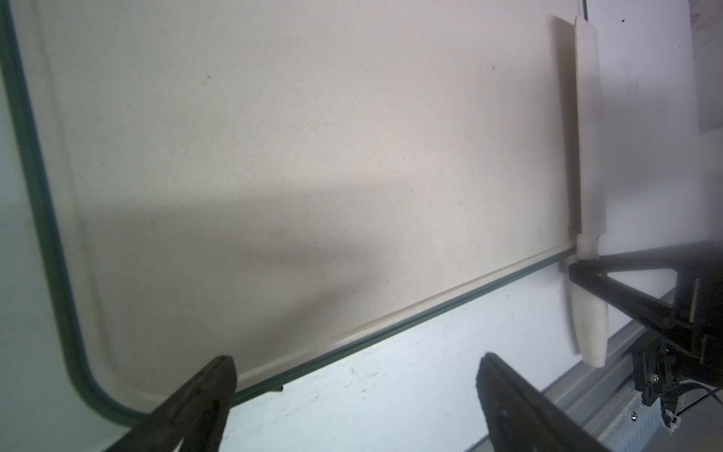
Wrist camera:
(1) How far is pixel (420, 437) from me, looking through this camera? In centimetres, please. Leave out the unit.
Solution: 16.6
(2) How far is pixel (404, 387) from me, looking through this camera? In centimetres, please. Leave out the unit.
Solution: 16.0
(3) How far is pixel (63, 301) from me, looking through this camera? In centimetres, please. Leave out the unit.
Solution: 9.3
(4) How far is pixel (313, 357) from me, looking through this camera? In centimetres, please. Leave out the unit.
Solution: 13.4
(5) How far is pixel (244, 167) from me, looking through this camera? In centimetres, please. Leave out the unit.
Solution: 11.9
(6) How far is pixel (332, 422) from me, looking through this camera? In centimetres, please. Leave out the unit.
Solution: 13.9
